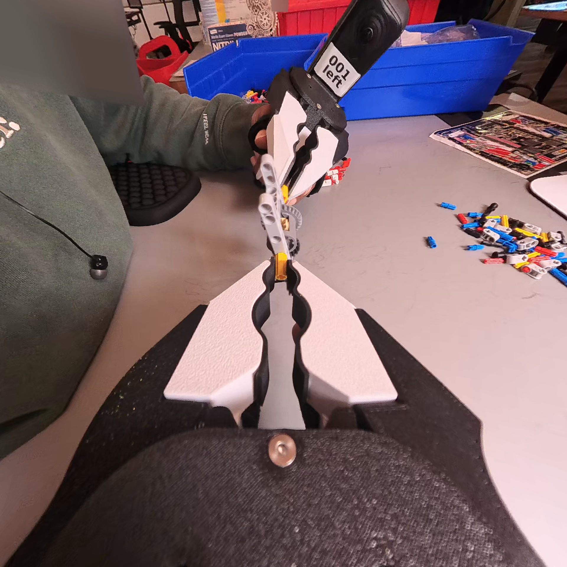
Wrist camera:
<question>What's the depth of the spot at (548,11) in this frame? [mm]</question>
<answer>Approximately 1262 millimeters</answer>
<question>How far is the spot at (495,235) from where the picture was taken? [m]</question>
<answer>Approximately 0.242 meters</answer>
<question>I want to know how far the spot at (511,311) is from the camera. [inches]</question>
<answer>Approximately 7.8 inches</answer>
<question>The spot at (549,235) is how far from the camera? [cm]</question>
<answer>Approximately 24.0 centimeters</answer>
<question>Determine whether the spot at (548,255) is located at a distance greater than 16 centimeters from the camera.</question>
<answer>Yes</answer>
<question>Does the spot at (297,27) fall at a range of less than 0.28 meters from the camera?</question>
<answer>No</answer>
